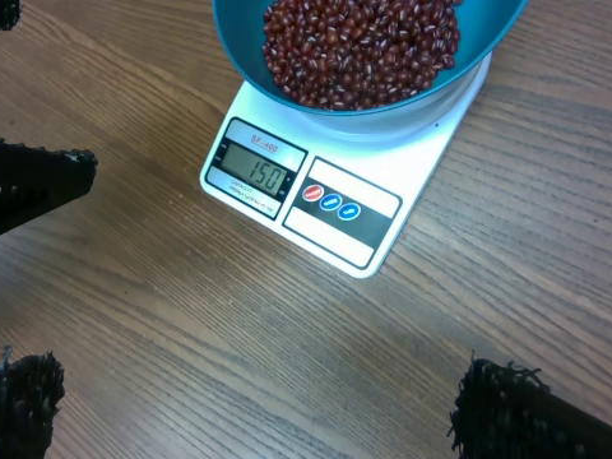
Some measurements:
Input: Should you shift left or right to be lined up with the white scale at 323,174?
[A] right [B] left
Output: [A] right
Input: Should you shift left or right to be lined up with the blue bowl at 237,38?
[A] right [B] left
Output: [B] left
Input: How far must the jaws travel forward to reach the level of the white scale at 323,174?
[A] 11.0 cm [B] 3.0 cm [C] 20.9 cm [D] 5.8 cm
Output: [C] 20.9 cm
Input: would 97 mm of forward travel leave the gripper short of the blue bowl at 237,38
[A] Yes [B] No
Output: [A] Yes
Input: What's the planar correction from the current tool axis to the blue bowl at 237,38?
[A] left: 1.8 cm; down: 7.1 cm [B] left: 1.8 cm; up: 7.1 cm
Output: [B] left: 1.8 cm; up: 7.1 cm
